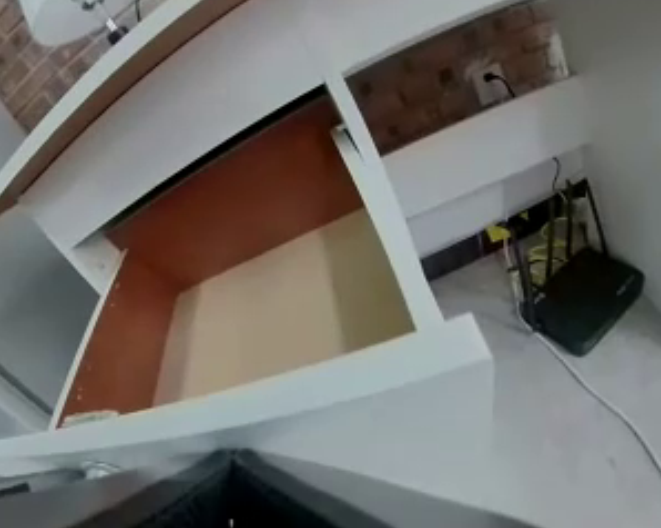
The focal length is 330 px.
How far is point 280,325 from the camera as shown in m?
0.326

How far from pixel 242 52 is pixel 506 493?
74.9 cm

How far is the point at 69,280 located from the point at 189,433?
0.693m

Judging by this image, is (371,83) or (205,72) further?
(371,83)

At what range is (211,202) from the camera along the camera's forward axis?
12.92 inches

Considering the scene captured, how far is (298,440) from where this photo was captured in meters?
0.106

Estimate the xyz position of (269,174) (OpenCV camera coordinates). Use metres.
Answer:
(-0.056, -0.087, 0.316)

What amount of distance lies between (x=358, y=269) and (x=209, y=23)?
0.244m

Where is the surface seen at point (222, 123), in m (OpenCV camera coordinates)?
(-0.079, -0.112, 0.245)

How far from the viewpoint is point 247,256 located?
0.395 metres

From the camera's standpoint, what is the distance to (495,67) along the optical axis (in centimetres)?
79.6

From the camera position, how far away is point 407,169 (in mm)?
706

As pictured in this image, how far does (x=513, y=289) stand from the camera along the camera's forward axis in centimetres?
86.9

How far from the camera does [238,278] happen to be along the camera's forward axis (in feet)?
1.272

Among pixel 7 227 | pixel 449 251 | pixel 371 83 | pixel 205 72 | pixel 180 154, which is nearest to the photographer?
pixel 205 72

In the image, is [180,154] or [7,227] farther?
[7,227]

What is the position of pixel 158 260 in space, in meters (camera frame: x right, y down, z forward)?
(-0.208, -0.006, 0.375)

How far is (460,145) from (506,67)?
0.332 metres

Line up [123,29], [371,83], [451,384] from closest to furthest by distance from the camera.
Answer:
[451,384] < [123,29] < [371,83]

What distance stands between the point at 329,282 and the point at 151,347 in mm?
215

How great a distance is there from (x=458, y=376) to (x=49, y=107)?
1.019 m

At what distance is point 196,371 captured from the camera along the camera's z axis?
32.5 cm

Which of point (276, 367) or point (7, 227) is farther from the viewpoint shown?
point (7, 227)
